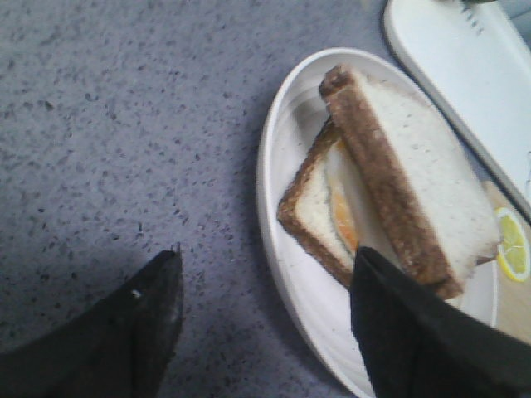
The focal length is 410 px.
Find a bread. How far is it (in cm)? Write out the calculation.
Pixel: (434, 209)
Endpoints: (370, 77), (466, 277)
Apparent size = sqrt((466 - 370)**2 + (277 - 77)**2) = 222 px
Physical size ~ 10.2 cm
Depth = focal length * physical size / apparent size = 410 * 10.2 / 222 = 18.8 cm
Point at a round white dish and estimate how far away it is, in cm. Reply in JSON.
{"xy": [316, 300], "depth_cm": 19.9}
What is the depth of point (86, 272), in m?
0.141
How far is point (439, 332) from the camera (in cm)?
7.3
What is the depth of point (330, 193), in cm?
20.3
